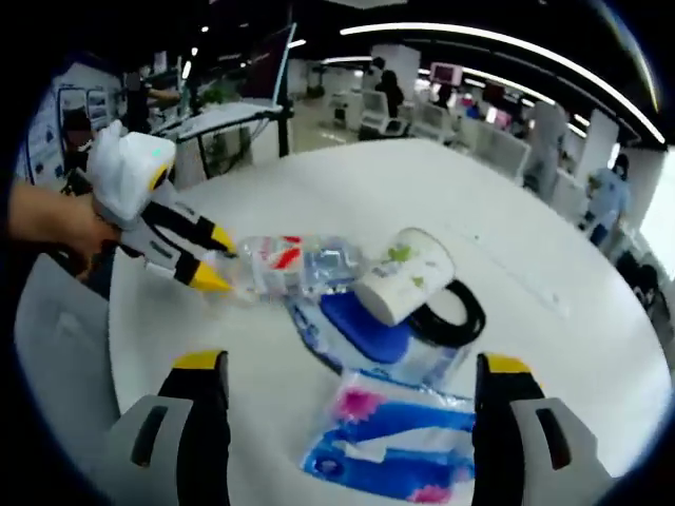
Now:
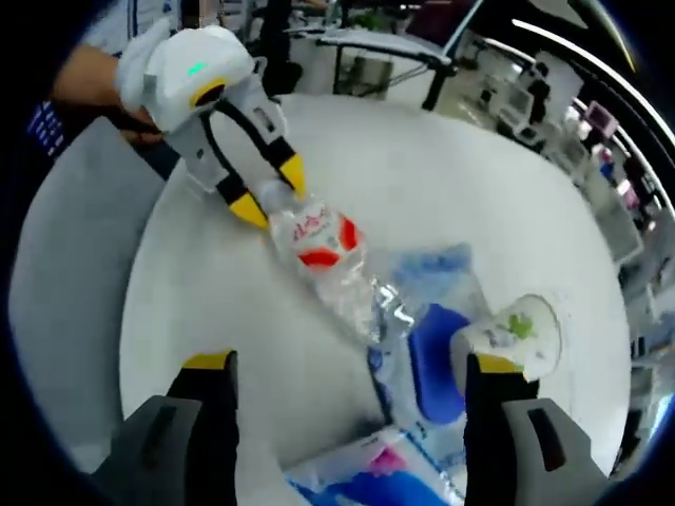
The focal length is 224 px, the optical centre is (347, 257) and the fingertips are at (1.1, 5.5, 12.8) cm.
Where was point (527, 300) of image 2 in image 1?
[402, 234]
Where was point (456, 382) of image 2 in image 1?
[381, 320]
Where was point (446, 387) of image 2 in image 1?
[377, 329]
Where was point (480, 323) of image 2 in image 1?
[365, 268]
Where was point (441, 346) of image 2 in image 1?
[353, 301]
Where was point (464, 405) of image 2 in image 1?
[405, 336]
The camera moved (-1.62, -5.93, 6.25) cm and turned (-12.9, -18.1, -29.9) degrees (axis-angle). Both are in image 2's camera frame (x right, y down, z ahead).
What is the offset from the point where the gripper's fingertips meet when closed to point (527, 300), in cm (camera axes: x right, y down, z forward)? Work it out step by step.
In image 1: (402, 234)
Lens distortion: too large to triangulate
Estimated depth ≈ 13.7 cm
Right of the camera ≈ 14.7 cm
Down from the camera ≈ 3.5 cm
From the fingertips = (right, down, depth) - fingertips = (14.7, 3.5, 13.7) - (1.1, 5.5, 12.8) = (13.6, -2.0, 0.9) cm
Between the fingers? no
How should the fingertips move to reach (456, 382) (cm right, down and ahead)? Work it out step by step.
In image 1: (381, 320)
Lens distortion: too large to triangulate
Estimated depth ≈ 14.2 cm
Right of the camera ≈ 8.6 cm
Down from the camera ≈ 9.8 cm
From the fingertips = (right, down, depth) - fingertips = (8.6, 9.8, 14.2) - (1.1, 5.5, 12.8) = (7.5, 4.3, 1.4) cm
Between the fingers? no
